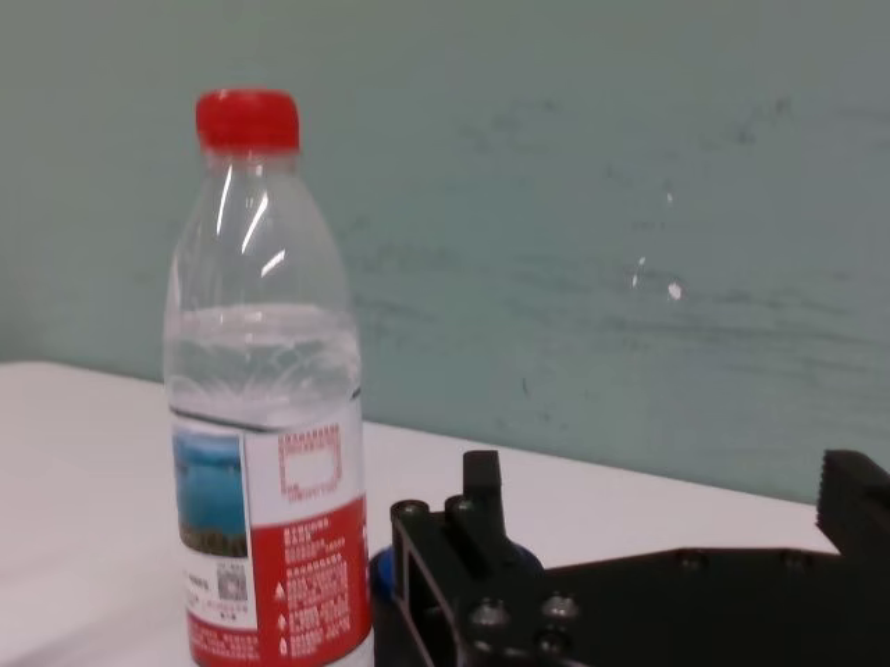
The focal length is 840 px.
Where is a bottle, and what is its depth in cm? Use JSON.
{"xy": [260, 339], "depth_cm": 26.1}
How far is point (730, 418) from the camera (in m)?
0.522
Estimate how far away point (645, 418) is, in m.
0.553
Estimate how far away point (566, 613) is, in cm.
10.8
